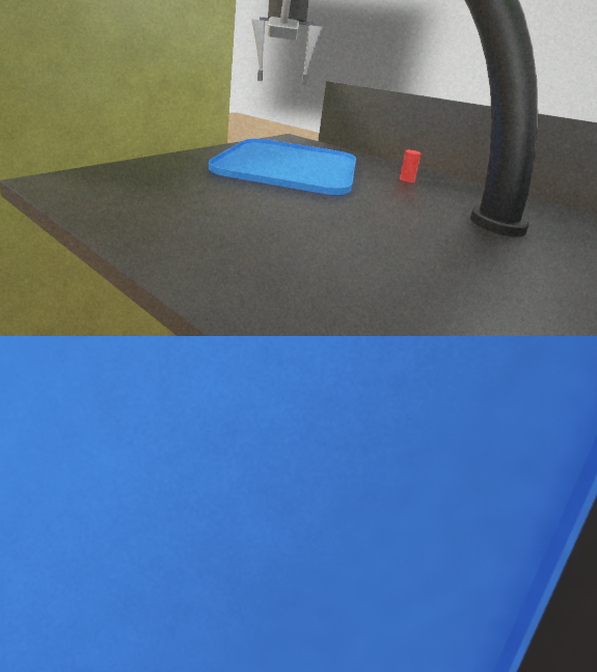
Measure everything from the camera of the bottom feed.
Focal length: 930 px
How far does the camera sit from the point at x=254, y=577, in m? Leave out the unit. 0.323
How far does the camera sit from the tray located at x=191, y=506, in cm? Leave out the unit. 30.9
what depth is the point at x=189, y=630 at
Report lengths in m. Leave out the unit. 0.333
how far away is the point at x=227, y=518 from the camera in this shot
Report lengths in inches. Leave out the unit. 12.3
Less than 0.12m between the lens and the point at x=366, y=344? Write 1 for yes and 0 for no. 0
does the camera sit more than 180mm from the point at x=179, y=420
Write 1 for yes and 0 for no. 1
